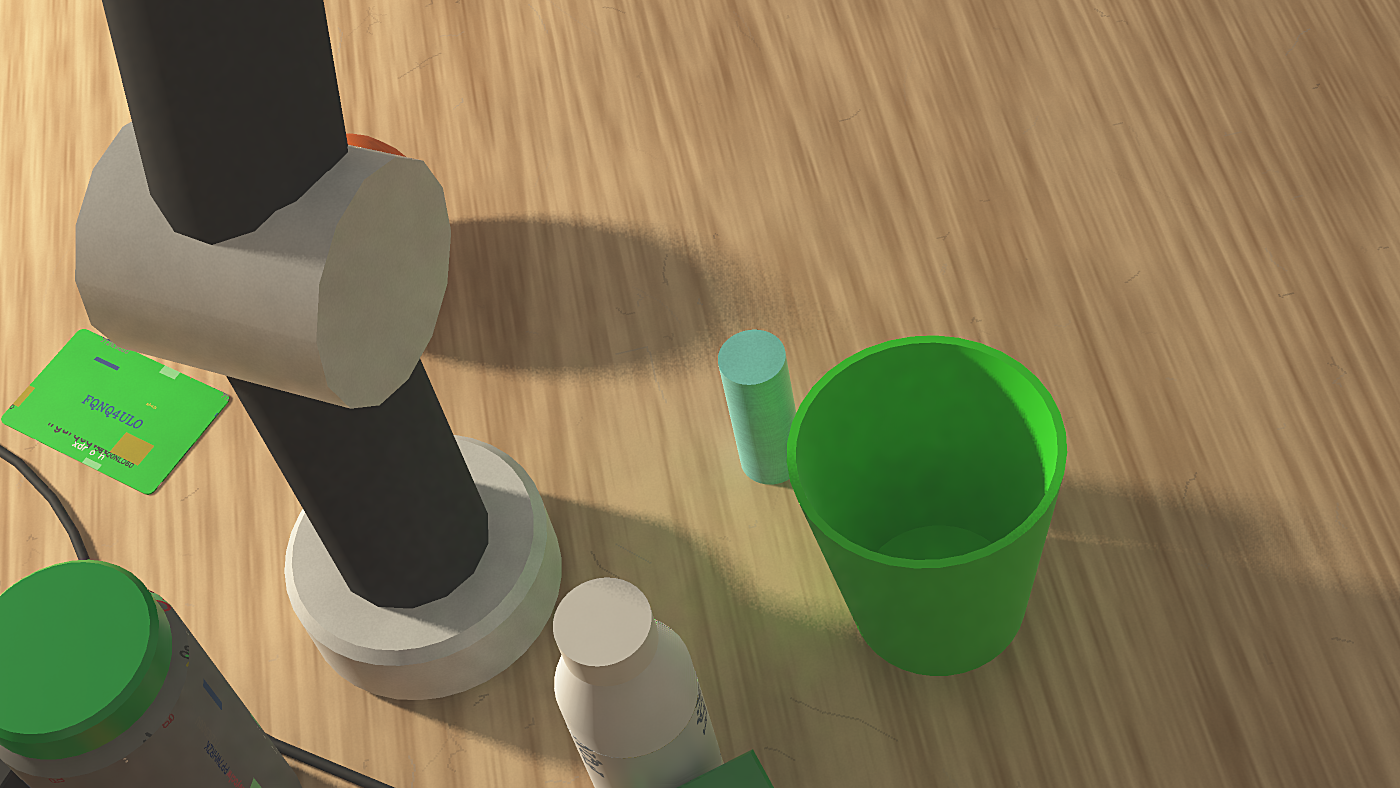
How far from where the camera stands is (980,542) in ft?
2.334

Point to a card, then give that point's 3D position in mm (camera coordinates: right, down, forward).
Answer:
[115,411], at (-243, 7, 809)

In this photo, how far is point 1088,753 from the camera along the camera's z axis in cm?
66.3

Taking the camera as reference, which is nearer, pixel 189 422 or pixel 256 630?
pixel 256 630

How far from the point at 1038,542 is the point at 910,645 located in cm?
6.5

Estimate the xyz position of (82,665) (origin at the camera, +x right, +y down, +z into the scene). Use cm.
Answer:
(-18.1, 8.0, 57.1)

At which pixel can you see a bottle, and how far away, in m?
(629, 691), 0.588 m

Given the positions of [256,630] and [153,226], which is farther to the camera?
[256,630]

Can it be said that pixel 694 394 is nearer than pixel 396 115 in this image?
Yes

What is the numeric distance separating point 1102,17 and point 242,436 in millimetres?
413

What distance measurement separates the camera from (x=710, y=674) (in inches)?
27.57

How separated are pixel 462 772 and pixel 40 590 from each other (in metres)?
0.172

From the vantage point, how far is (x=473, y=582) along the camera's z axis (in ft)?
2.282

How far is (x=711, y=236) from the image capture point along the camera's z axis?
0.819 meters

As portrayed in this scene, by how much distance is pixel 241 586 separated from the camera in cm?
75.1

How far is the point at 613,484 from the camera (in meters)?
0.754

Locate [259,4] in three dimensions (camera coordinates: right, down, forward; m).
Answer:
(-0.113, -0.100, 0.500)

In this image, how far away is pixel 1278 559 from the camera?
0.695 metres

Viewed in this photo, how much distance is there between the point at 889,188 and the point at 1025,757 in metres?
0.264
